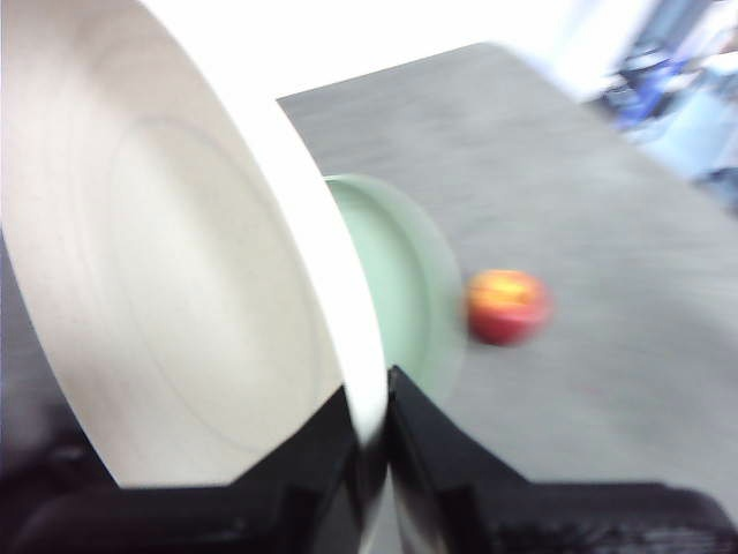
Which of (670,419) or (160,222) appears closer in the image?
(160,222)

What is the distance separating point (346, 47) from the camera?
0.73 meters

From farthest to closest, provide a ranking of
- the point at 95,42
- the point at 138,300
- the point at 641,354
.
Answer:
the point at 641,354
the point at 138,300
the point at 95,42

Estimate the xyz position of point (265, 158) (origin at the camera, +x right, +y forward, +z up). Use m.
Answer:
(-0.019, 0.087, 0.020)

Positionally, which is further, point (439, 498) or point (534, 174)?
point (534, 174)

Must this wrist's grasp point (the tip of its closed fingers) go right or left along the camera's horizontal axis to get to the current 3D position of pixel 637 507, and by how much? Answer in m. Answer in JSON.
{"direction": "right", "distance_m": 0.027}

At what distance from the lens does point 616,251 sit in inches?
26.70

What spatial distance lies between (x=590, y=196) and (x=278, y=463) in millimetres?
740

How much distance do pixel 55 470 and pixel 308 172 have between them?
381mm

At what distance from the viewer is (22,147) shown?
0.18 metres

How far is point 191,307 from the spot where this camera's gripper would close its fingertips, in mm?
78

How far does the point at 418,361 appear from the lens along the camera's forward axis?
35.8 centimetres

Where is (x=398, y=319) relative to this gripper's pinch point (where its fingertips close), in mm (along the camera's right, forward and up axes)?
(15, 242, -3)

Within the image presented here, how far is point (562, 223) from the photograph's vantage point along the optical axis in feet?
2.26

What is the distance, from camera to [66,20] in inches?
5.57

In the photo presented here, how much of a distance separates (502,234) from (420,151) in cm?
16.4

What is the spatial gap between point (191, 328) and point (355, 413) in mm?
100

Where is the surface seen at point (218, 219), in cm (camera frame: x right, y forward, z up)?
(-4.6, 15.1, 1.7)

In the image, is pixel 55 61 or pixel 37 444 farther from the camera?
pixel 37 444

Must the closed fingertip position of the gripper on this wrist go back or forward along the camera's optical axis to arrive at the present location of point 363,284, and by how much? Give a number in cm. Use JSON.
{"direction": "back", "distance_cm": 3.6}

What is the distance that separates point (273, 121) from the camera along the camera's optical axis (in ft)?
0.30

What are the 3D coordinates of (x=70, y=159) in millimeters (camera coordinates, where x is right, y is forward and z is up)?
(-104, 179, 40)

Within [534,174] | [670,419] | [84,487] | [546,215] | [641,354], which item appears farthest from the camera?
[534,174]

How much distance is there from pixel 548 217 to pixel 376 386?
635 millimetres

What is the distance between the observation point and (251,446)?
0.583 feet

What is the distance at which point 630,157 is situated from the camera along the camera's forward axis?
2.693ft

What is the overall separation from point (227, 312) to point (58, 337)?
0.319ft
